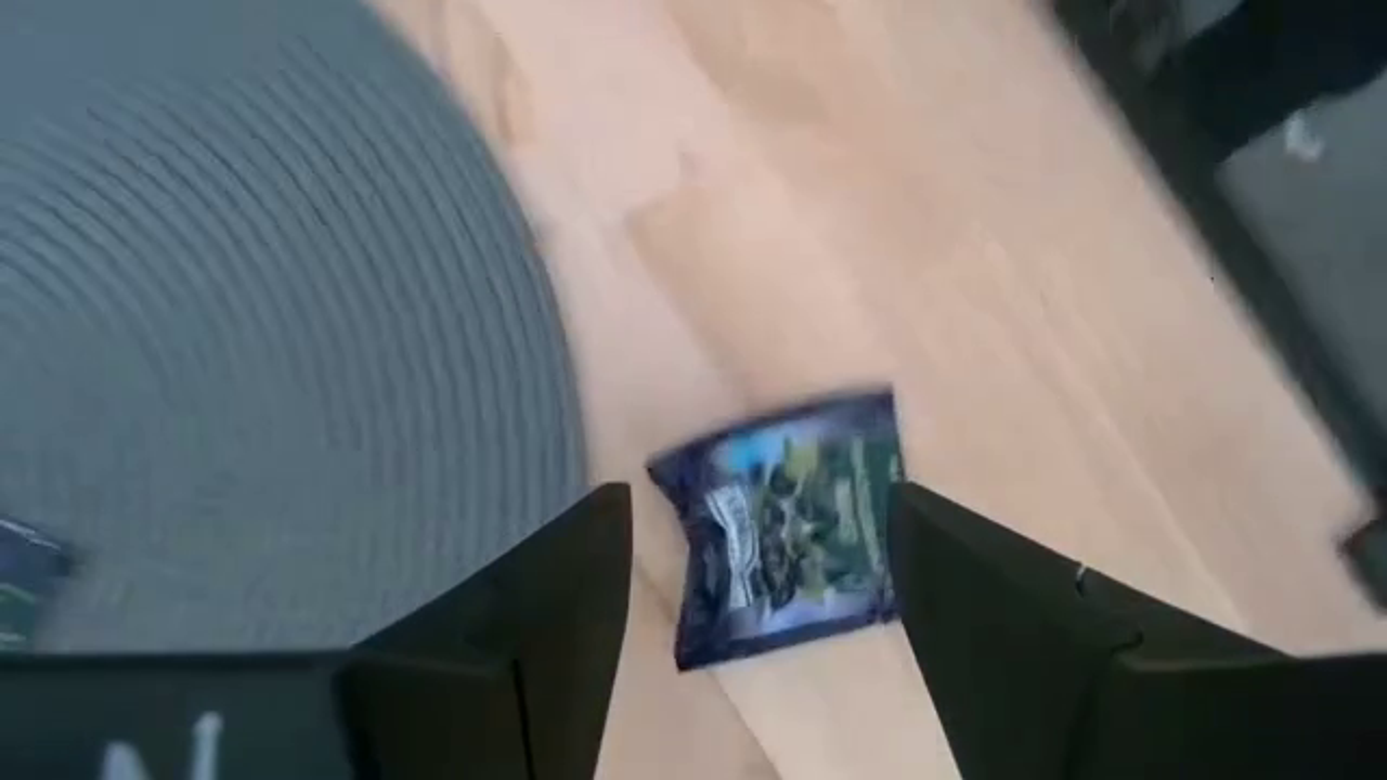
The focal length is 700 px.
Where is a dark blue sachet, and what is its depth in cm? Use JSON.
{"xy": [789, 551], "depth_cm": 18.7}
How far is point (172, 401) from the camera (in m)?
0.180
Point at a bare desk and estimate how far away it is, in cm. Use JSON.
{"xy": [1041, 326], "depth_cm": 21.2}
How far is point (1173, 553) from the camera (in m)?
0.210
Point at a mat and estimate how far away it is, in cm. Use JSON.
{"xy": [239, 326], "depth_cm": 18.3}
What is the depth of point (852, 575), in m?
0.192
